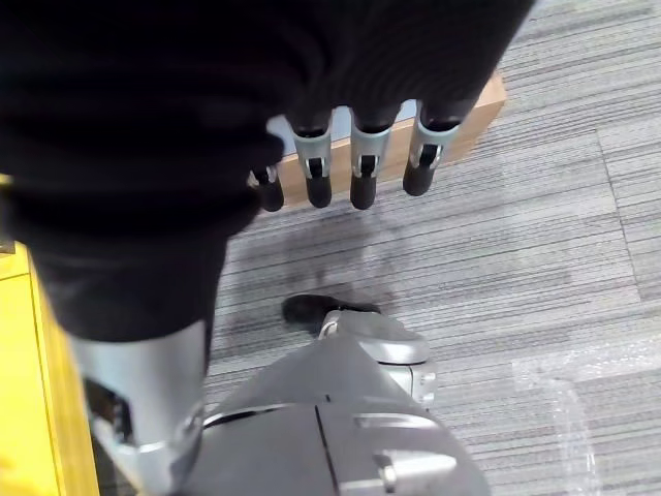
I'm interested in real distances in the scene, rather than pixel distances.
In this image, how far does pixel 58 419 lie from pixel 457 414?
1.992 feet

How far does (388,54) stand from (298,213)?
55.6cm

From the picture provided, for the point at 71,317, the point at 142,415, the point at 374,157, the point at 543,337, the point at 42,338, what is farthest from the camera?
the point at 543,337

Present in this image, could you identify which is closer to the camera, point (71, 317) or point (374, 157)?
point (71, 317)

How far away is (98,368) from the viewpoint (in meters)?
0.08

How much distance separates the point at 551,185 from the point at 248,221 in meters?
0.67

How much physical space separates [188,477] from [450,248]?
0.57m

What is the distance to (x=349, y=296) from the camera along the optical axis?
60.5cm

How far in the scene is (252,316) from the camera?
0.63m

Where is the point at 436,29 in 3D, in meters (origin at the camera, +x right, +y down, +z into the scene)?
(0.024, -0.046, 0.065)

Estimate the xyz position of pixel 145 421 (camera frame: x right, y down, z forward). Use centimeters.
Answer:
(-4.4, 4.1, 8.5)

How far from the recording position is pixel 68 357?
1.574ft

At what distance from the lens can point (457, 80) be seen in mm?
87

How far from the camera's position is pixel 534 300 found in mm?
564

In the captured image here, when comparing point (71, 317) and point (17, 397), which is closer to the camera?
point (71, 317)

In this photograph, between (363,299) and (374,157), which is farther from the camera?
(363,299)

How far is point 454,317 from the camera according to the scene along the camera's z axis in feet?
1.90

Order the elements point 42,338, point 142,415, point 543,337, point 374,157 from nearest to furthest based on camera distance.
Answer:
point 142,415 → point 374,157 → point 42,338 → point 543,337

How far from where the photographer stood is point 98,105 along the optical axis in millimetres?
41

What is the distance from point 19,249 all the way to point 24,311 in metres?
0.09

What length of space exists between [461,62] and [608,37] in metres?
0.76

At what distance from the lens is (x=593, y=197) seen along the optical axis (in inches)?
21.83

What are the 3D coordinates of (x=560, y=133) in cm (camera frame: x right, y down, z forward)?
(42.2, -22.2, 56.5)
